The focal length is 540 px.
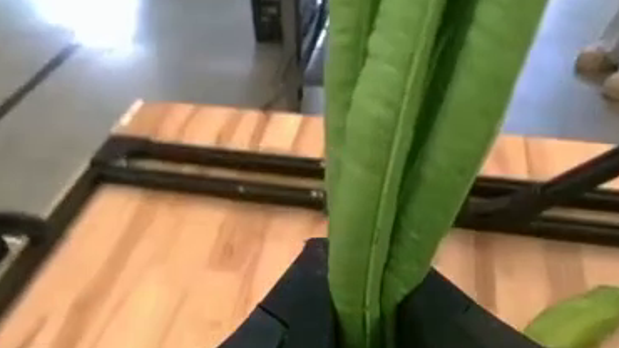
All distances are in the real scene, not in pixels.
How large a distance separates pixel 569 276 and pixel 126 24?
305.5cm

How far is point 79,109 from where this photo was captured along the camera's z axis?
245.6 cm

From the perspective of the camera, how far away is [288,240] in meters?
0.621

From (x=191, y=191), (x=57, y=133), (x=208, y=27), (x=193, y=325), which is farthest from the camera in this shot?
(x=208, y=27)

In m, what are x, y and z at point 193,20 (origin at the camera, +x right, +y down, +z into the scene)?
(-0.683, -0.896, 3.139)

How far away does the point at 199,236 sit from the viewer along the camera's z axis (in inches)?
24.80

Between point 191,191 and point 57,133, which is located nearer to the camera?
point 191,191

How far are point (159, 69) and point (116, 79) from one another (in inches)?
8.62

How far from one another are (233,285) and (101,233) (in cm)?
18.5

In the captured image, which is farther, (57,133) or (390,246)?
(57,133)

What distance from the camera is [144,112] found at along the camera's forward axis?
817 millimetres

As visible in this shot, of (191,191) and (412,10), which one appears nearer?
(412,10)

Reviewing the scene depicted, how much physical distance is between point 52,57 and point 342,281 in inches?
124.47

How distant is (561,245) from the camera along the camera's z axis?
600mm

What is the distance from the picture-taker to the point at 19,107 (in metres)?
2.482

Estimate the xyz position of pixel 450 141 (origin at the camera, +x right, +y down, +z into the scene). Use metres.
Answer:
(0.020, -0.005, 0.079)

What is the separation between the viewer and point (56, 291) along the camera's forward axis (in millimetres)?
574

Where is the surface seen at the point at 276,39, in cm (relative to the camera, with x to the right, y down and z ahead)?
(-17.9, -72.8, 292.0)

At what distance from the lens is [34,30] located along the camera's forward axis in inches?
122.58

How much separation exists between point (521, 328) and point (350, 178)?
19.85 inches

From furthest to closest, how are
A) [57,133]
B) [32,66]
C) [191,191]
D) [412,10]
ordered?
[32,66], [57,133], [191,191], [412,10]

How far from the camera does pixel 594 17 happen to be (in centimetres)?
309.4

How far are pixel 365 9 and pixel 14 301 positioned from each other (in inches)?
23.73
